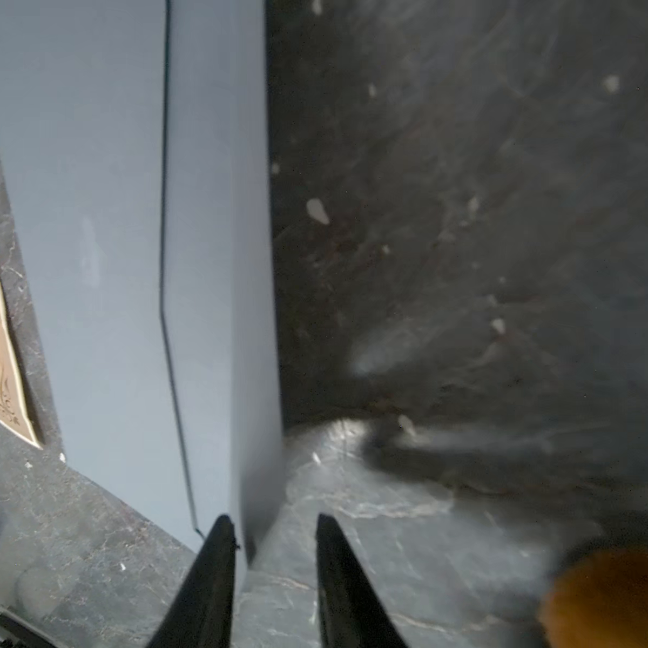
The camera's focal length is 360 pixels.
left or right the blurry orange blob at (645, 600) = right
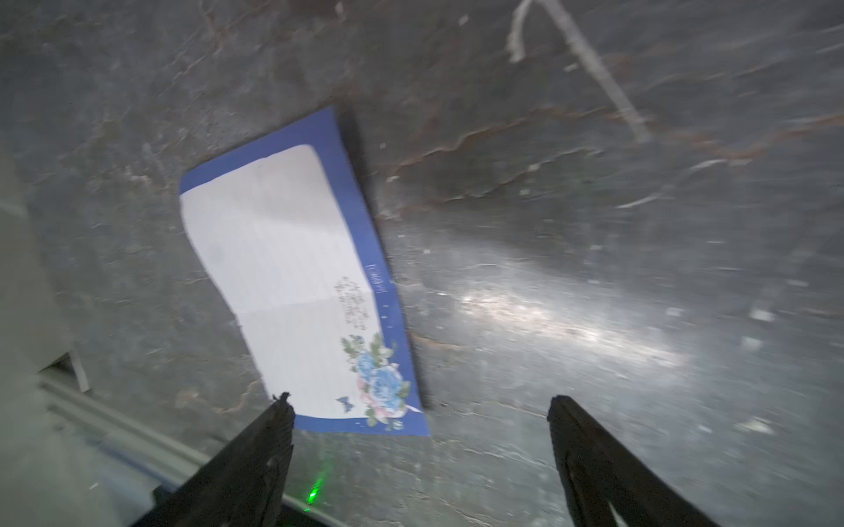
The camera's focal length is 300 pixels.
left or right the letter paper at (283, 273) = left
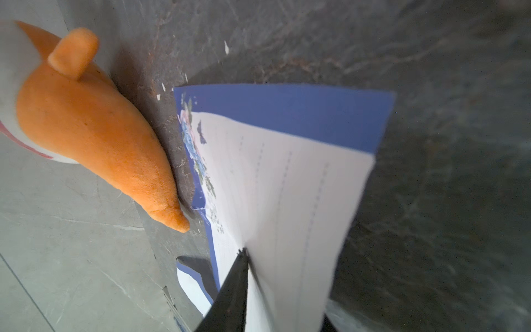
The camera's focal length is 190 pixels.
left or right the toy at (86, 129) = left
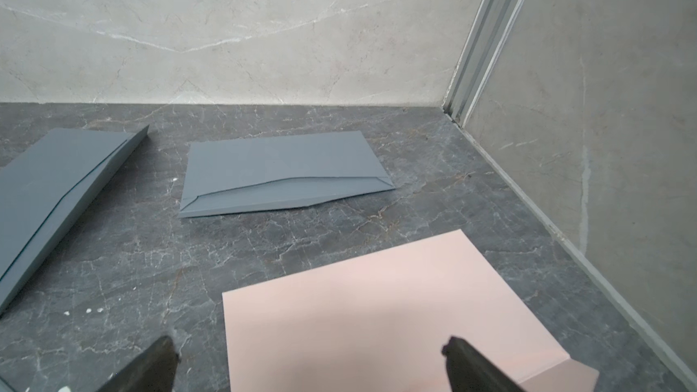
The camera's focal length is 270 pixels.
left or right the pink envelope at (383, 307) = right
